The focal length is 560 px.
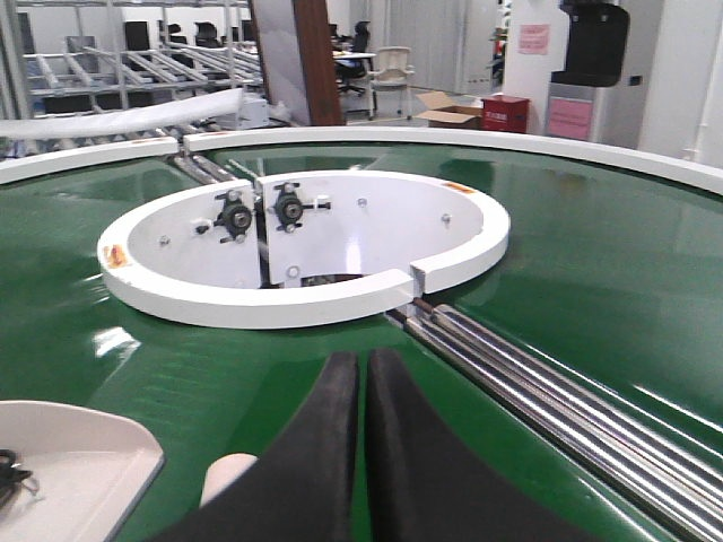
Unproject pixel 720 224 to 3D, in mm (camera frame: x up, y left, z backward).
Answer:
(52, -612, -962)

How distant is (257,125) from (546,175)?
116.6 centimetres

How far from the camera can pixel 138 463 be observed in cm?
45.1

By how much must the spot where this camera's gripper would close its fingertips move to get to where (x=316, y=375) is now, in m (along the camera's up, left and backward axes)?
(-0.093, 0.045, -0.445)

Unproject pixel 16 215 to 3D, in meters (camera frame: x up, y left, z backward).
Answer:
(0.074, 0.648, -1.061)

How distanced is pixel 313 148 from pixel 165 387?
1141 millimetres

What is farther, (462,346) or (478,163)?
(478,163)

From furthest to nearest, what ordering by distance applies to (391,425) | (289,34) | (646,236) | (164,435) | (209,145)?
(289,34) → (209,145) → (646,236) → (164,435) → (391,425)

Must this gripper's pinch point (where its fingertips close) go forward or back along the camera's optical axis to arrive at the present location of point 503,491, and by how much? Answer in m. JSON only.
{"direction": "back", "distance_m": 0.051}

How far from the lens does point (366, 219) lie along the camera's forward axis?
1172 mm

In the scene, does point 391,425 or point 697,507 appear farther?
point 697,507

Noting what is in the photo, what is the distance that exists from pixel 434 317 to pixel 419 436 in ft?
1.977

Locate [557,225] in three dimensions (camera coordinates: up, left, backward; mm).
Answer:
(51, -341, -973)

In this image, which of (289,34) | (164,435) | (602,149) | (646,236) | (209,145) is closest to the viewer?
(164,435)

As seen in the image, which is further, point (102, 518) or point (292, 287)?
point (292, 287)

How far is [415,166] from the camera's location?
1385 millimetres

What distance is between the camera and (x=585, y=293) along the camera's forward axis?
2.395 feet

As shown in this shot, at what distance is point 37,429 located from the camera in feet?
1.490

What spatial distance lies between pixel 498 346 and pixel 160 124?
5.384 feet

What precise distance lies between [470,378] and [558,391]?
0.272 ft

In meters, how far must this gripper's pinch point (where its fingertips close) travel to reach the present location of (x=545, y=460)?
0.389

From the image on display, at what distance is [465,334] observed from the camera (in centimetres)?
64.0

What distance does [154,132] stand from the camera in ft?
6.353

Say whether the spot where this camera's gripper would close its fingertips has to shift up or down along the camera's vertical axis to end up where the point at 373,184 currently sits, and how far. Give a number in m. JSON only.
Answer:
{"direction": "up", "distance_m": 0.174}

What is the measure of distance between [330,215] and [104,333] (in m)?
0.603

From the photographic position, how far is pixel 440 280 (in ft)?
2.337

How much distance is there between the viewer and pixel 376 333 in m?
0.636
